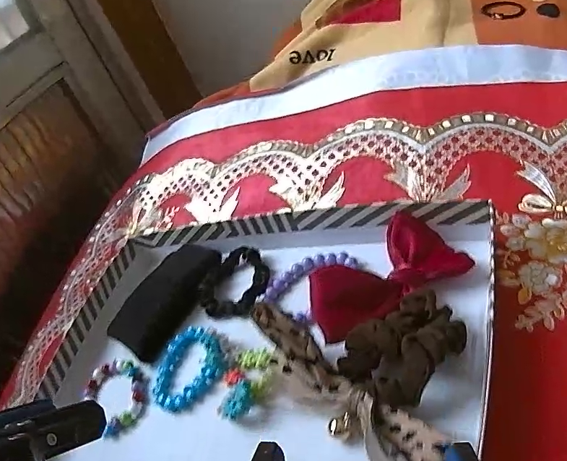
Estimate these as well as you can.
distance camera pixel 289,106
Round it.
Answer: It's about 47 cm away.
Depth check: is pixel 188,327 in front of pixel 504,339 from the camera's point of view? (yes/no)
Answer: No
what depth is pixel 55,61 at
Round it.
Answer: 64 cm from the camera.
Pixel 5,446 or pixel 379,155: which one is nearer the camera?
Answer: Pixel 5,446 is closer to the camera.
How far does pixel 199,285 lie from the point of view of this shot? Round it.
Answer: Roughly 35 cm from the viewpoint.
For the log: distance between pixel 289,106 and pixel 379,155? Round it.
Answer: Roughly 14 cm in a straight line.
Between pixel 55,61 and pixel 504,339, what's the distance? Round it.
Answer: That's roughly 75 cm.
